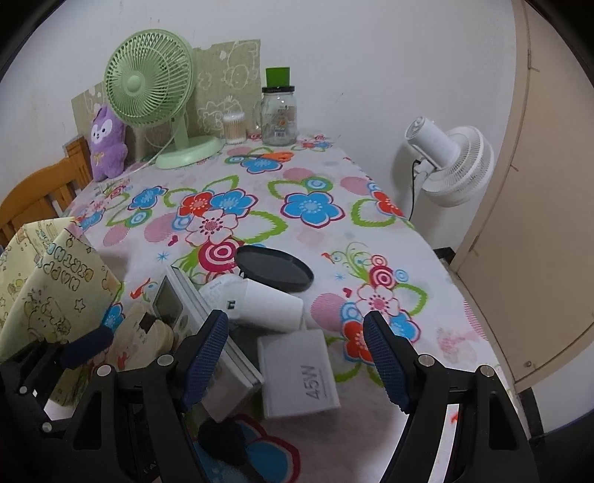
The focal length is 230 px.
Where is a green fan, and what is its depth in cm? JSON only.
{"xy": [152, 93], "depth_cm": 27.7}
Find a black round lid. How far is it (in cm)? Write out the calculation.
Pixel: (274, 267)
Edges: (235, 253), (312, 282)
Size in pixels = √((312 − 235)² + (282 − 253)²) = 82 px
True size ≈ 7.3 cm
Distance = focal length × true size ÷ size in pixels = 230 × 7.3 ÷ 82 = 20.5 cm
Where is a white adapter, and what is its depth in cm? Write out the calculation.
Pixel: (267, 305)
Edges: (244, 324), (259, 283)
Size in pixels = √((259 − 244)² + (324 − 283)²) = 44 px
True size ≈ 2.9 cm
Distance = focal length × true size ÷ size in pixels = 230 × 2.9 ÷ 44 = 15.2 cm
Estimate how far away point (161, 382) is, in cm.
5.8
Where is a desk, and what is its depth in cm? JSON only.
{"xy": [297, 178], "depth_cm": 36.1}
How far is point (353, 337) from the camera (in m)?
0.171
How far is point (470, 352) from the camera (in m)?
0.148
